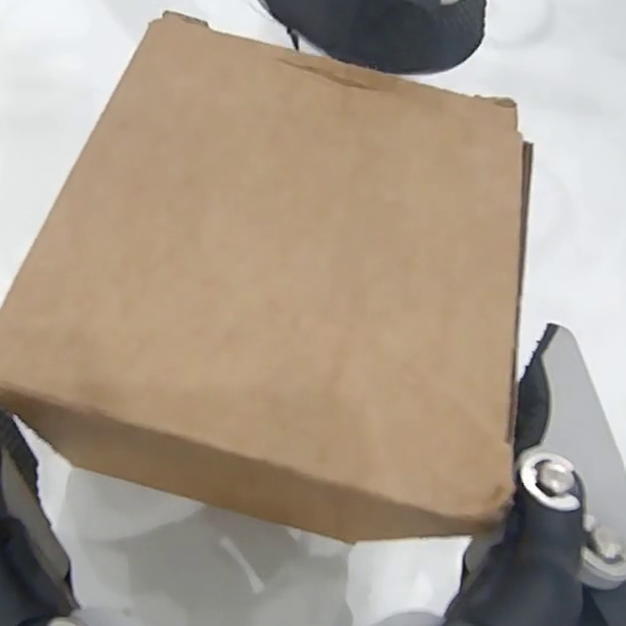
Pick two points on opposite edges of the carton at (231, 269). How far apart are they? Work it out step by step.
Real span ≈ 8.1 cm
Edges: (45, 221), (518, 345)
Span in the image = √((518 - 45)² + (345 - 221)²) = 489 px
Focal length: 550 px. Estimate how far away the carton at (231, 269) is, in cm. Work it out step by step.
Distance from the camera = focal length · real span / span in the image = 550 · 8.1 / 489 = 9.1 cm
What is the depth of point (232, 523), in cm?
14.7
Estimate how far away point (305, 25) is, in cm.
12.5
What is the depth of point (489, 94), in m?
0.234
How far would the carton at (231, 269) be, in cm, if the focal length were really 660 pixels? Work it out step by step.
Distance from the camera = focal length · real span / span in the image = 660 · 8.1 / 489 = 10.9 cm
